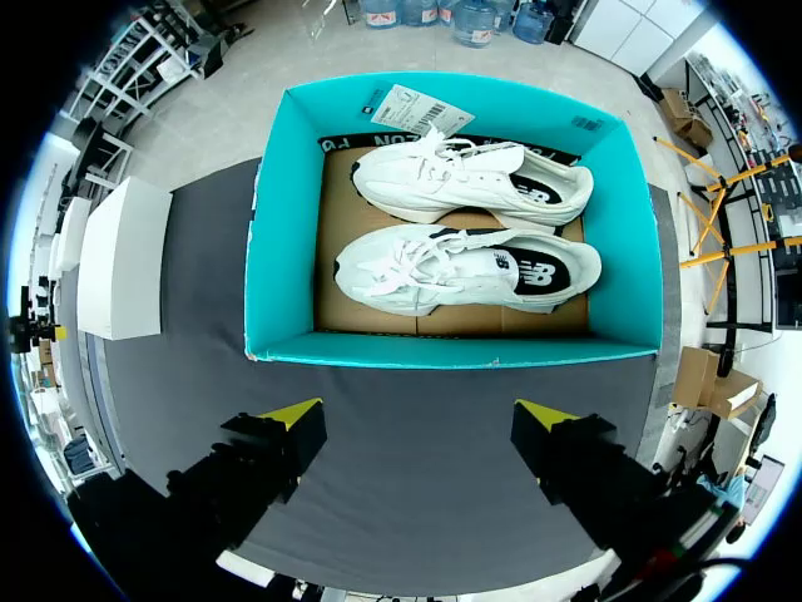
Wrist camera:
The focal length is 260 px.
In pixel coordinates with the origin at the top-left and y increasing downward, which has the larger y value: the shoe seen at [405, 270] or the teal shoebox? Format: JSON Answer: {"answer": "the shoe"}
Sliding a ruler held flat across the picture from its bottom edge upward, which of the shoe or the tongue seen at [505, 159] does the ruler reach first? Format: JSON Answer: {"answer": "the shoe"}
